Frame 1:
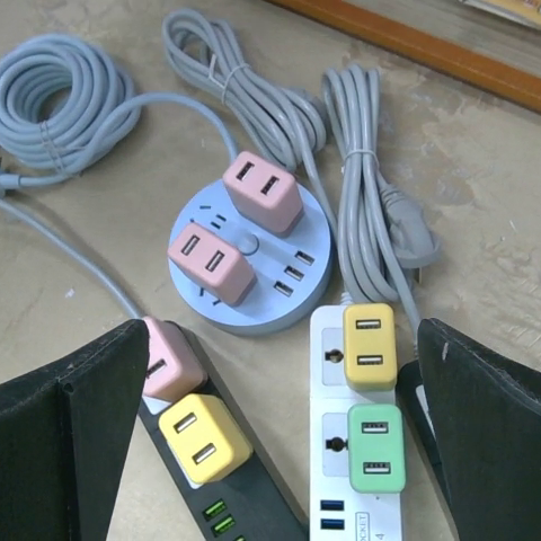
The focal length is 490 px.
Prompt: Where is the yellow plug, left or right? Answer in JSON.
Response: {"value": "right"}

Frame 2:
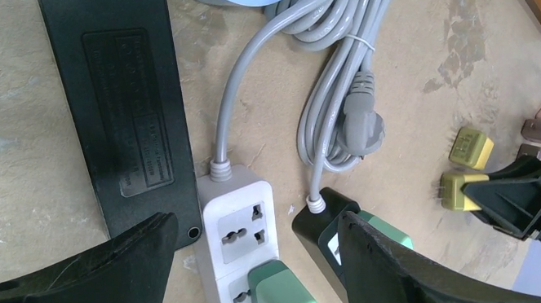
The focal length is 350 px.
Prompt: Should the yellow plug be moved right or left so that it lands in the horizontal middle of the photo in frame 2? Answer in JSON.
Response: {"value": "left"}

